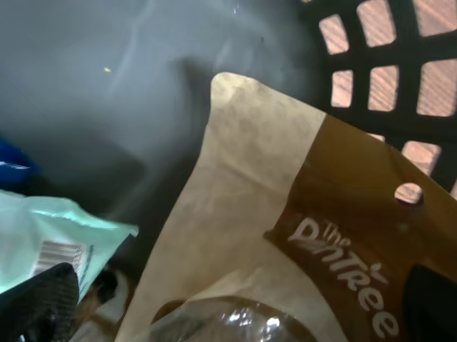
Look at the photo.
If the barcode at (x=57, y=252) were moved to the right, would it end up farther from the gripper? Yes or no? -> no
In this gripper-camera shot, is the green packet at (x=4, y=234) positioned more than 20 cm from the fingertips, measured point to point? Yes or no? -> no
